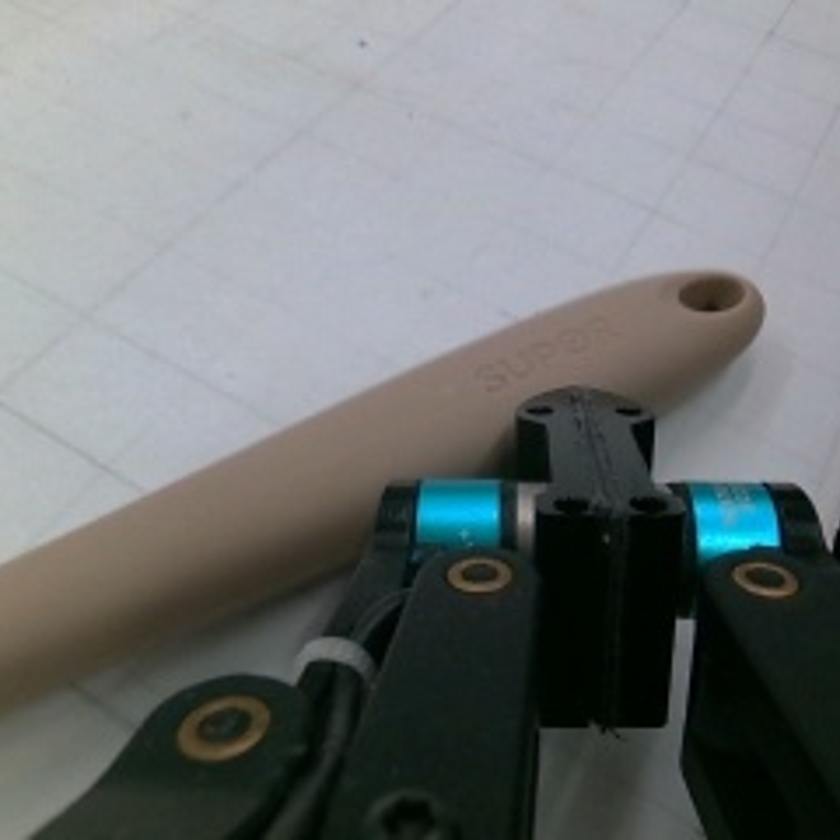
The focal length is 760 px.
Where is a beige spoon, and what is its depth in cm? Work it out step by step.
Position in the image: (288, 526)
Endpoints: (219, 463), (282, 596)
Size in pixels = √((282 − 219)² + (596 − 463)²) = 147 px
True size ≈ 1.7 cm
Depth = focal length × true size ÷ size in pixels = 760 × 1.7 ÷ 147 = 8.8 cm
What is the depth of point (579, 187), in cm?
15.6
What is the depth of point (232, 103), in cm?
16.2
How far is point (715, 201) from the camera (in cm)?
15.7
